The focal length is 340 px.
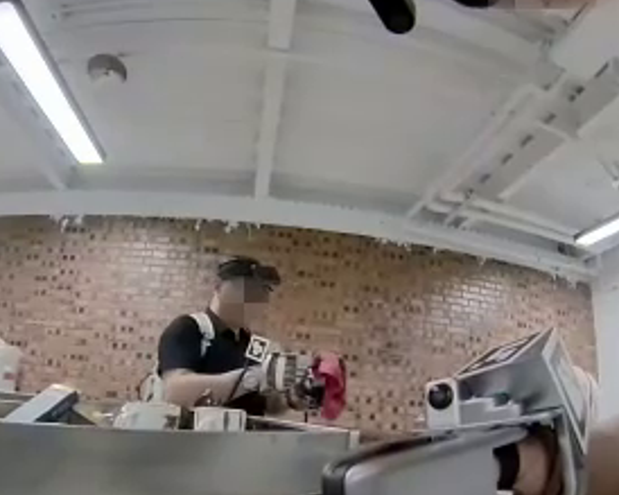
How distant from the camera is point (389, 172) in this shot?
2.532m

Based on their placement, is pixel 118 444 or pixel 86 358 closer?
pixel 118 444

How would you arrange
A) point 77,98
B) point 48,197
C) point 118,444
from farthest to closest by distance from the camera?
point 48,197, point 77,98, point 118,444

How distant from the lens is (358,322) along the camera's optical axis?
2379mm

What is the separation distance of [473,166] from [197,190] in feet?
5.859

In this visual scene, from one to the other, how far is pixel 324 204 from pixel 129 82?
1512 mm

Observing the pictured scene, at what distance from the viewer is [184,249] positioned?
2.299 metres

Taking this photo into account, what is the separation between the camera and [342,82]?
186.4 centimetres

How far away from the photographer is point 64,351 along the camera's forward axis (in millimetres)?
1773

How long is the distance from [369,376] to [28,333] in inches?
93.51

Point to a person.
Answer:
[215, 351]

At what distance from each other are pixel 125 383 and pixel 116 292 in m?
0.629

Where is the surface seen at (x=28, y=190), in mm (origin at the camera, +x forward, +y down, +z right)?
(2142, -588, -2074)

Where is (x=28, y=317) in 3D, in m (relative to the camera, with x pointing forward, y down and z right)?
(1.776, 0.361, -1.871)

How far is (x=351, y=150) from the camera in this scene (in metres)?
2.339

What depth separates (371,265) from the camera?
101.35 inches

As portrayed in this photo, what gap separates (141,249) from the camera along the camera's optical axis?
87.44 inches

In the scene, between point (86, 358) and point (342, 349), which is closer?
point (86, 358)
